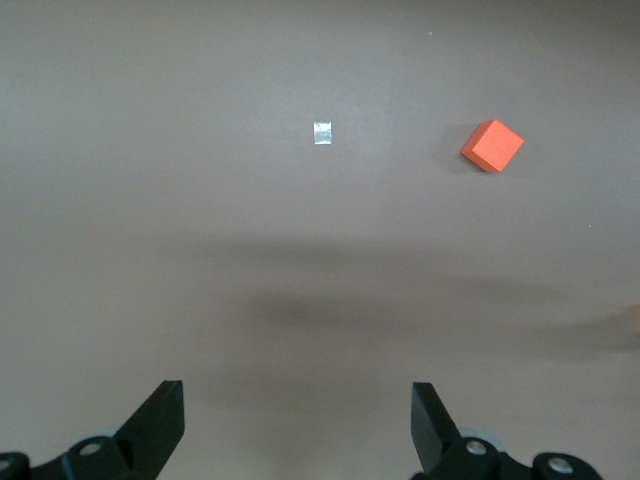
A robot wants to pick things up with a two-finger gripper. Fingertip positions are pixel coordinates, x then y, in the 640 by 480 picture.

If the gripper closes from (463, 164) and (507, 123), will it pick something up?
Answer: Yes

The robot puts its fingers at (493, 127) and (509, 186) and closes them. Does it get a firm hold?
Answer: No

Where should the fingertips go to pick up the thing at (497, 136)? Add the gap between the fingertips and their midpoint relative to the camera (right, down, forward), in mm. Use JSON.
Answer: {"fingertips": [[466, 125], [511, 166]], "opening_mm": 84, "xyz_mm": [226, -134, 526]}

